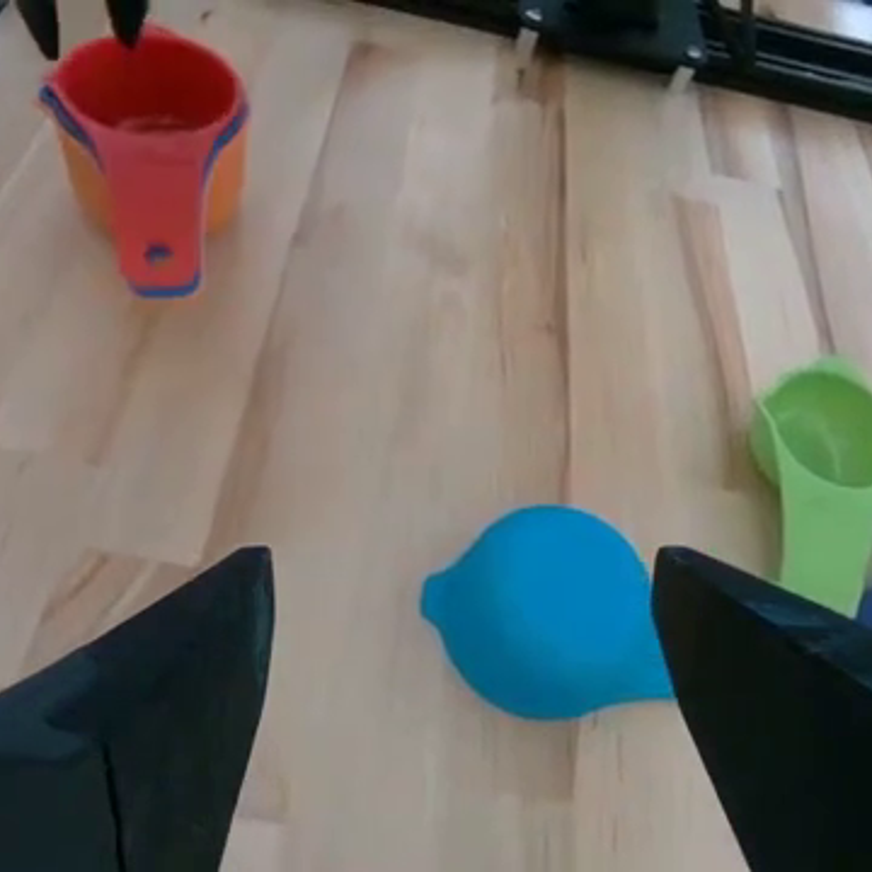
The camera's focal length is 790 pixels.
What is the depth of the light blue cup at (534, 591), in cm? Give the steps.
Real size ≈ 7.1 cm
Edge pixels: (518, 512), (562, 718)
Size in the image = √((562 - 518)² + (718 - 512)²) = 211 px
Distance from the camera = focal length · real size / size in the image = 790 · 7.1 / 211 = 26.6 cm
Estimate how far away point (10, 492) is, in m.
0.29
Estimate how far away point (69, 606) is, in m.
0.27
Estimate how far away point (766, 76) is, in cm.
53.1
